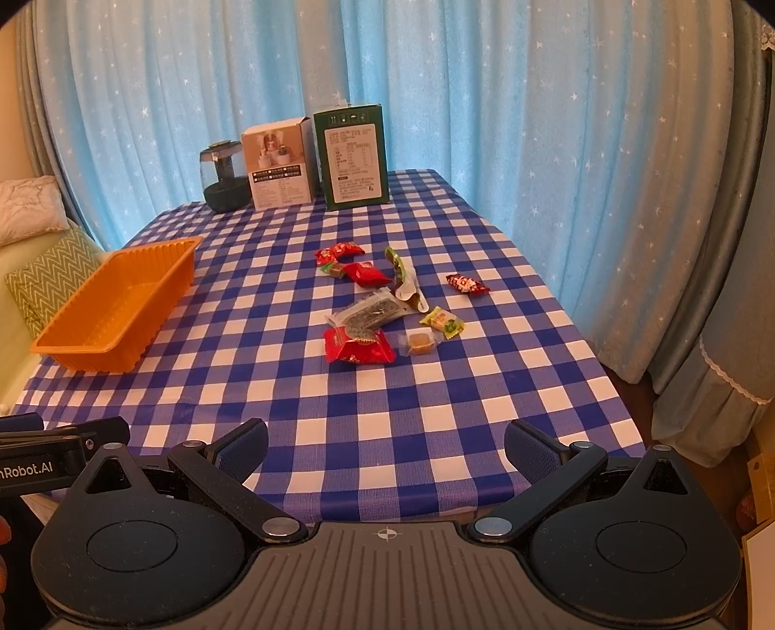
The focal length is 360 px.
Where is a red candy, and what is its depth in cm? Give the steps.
Location: (351, 344)
Endpoints: (324, 345), (389, 345)
Size in pixels = 389 - 324 = 65 px
Real size ~ 6.4 cm
Depth = focal length * real size / size in pixels = 360 * 6.4 / 65 = 35.4 cm
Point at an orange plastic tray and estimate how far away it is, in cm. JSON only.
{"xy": [103, 329], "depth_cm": 45.2}
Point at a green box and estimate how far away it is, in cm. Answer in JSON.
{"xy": [351, 134], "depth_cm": 59.0}
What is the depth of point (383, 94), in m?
0.814
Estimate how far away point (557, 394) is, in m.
0.309
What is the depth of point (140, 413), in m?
0.324
